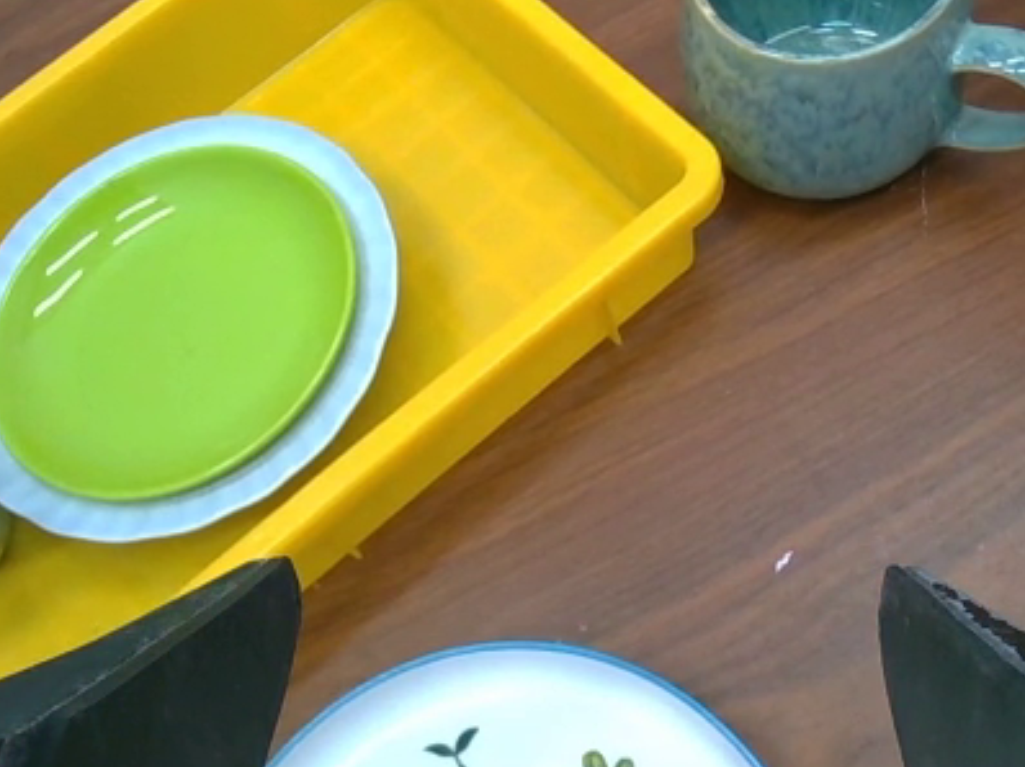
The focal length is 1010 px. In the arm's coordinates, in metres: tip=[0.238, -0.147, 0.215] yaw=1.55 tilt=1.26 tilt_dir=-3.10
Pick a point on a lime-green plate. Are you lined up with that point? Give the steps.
Lime-green plate: at (168, 330)
Going straight down, the gripper lands at: (708, 735)
Error right in the picture ≈ -0.200 m
Error up in the picture ≈ 0.149 m
Picture right, in the arm's axes = (cos(yaw), sin(yaw)) = (cos(1.55), sin(1.55)) = (0.021, 1.000)
Picture up, in the arm's axes = (-sin(yaw), cos(yaw)) = (-1.000, 0.021)
Move = error right × picture right + error up × picture up = -0.200 × (0.021, 1.000) + 0.149 × (-1.000, 0.021) = (-0.153, -0.197) m
New position = tip + move = (0.238, -0.147) + (-0.153, -0.197) = (0.085, -0.344) m
Distance to move = √((-0.153)² + (-0.197)²) = 0.249 m
Lined up (within 0.02 m)? 0.249 ≥ 0.02, so no
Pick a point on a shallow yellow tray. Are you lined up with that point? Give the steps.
Shallow yellow tray: at (547, 189)
Going straight down, the gripper lands at: (708, 735)
Error right in the picture ≈ -0.063 m
Error up in the picture ≈ 0.222 m
Picture right, in the arm's axes = (cos(yaw), sin(yaw)) = (cos(1.55), sin(1.55)) = (0.021, 1.000)
Picture up, in the arm's axes = (-sin(yaw), cos(yaw)) = (-1.000, 0.021)
Move = error right × picture right + error up × picture up = -0.063 × (0.021, 1.000) + 0.222 × (-1.000, 0.021) = (-0.223, -0.058) m
New position = tip + move = (0.238, -0.147) + (-0.223, -0.058) = (0.015, -0.205) m
Distance to move = √((-0.223)² + (-0.058)²) = 0.230 m
Lined up (within 0.02 m)? 0.230 ≥ 0.02, so no
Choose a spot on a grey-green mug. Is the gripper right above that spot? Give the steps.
Grey-green mug: at (838, 9)
Going straight down, the gripper lands at: (708, 735)
Error right in the picture ≈ 0.062 m
Error up in the picture ≈ 0.285 m
Picture right, in the arm's axes = (cos(yaw), sin(yaw)) = (cos(1.55), sin(1.55)) = (0.021, 1.000)
Picture up, in the arm's axes = (-sin(yaw), cos(yaw)) = (-1.000, 0.021)
Move = error right × picture right + error up × picture up = 0.062 × (0.021, 1.000) + 0.285 × (-1.000, 0.021) = (-0.284, 0.068) m
New position = tip + move = (0.238, -0.147) + (-0.284, 0.068) = (-0.046, -0.079) m
Distance to move = √((-0.284)² + 0.068²) = 0.292 m
Lined up (within 0.02 m)? 0.292 ≥ 0.02, so no
